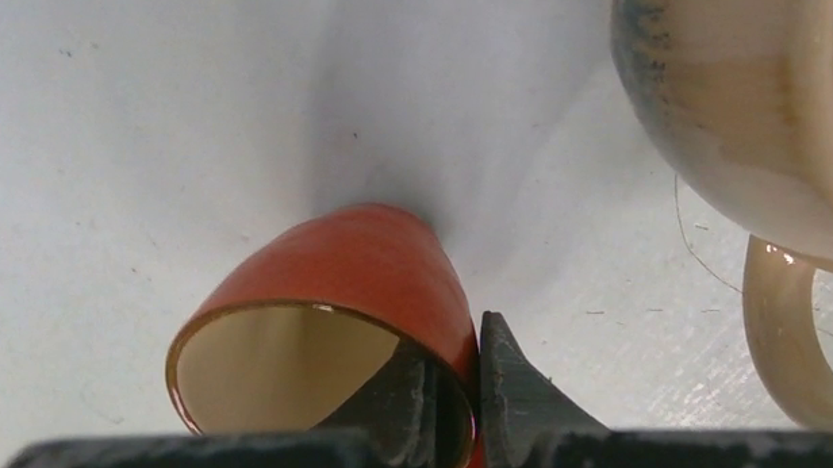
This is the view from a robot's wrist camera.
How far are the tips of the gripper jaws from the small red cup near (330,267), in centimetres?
4.7 centimetres
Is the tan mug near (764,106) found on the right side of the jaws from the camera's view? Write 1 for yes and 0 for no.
1
